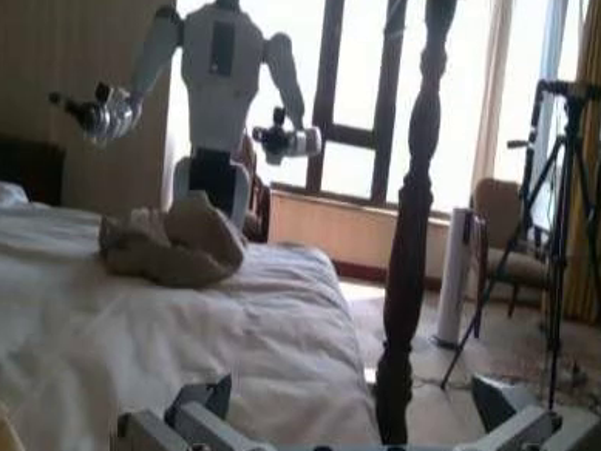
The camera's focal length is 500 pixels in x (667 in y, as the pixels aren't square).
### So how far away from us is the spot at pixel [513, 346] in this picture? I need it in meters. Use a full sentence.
In camera coordinates, the spot at pixel [513, 346] has a depth of 3.34 metres.

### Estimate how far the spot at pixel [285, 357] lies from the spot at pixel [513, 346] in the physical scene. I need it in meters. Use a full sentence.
The actual distance between the spot at pixel [513, 346] and the spot at pixel [285, 357] is close to 2.99 metres.

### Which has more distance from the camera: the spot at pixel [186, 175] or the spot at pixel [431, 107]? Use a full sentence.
Given the spot at pixel [431, 107] and the spot at pixel [186, 175], the farther one from the lens is the spot at pixel [186, 175].

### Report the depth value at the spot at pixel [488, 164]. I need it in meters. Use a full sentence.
Seen from the camera, the spot at pixel [488, 164] lies at a depth of 4.36 metres.

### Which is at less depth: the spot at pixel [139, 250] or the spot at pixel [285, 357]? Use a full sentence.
Looking at the spot at pixel [139, 250] and the spot at pixel [285, 357], what sits nearer the lens is the spot at pixel [285, 357].

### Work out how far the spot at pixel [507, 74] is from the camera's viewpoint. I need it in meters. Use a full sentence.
The distance between the lens and the spot at pixel [507, 74] is 4.36 metres.

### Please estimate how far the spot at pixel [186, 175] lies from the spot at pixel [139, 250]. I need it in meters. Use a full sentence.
The real-world distance between the spot at pixel [186, 175] and the spot at pixel [139, 250] is approximately 0.73 metres.

